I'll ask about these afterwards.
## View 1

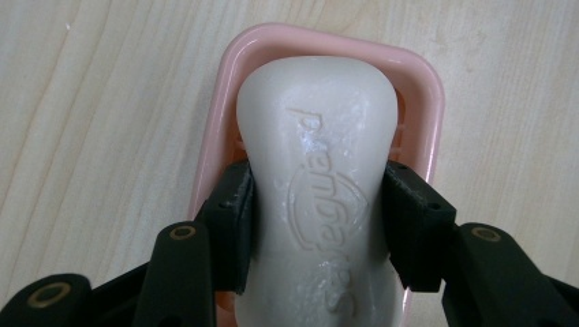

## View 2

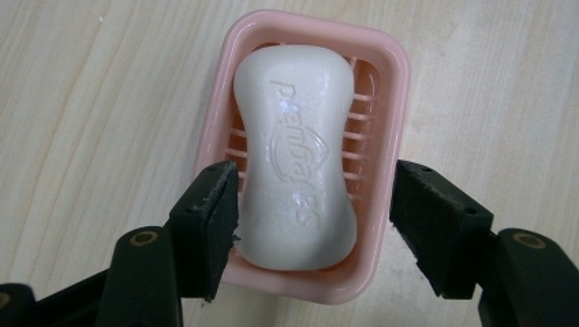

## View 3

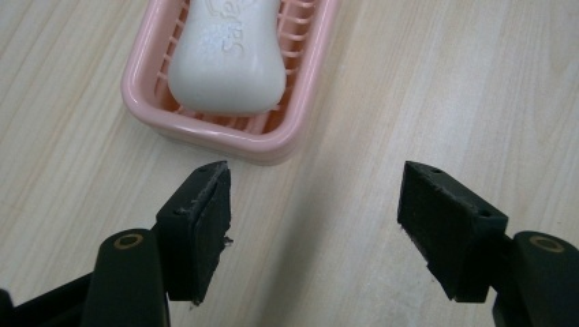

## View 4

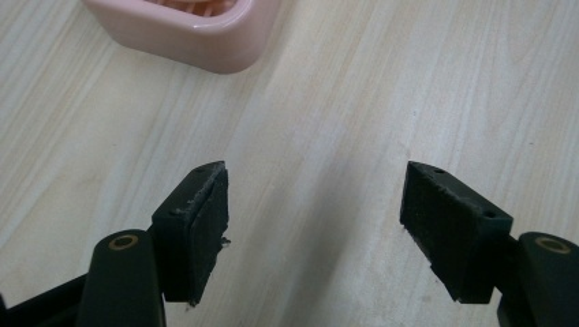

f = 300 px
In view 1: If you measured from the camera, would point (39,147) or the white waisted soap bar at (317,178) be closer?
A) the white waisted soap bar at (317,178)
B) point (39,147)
A) the white waisted soap bar at (317,178)
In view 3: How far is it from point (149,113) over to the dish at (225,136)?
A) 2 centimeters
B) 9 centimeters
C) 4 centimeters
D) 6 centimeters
C) 4 centimeters
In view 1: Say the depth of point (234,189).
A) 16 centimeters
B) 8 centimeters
B) 8 centimeters
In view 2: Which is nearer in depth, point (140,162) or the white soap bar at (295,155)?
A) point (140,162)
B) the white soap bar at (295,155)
B) the white soap bar at (295,155)
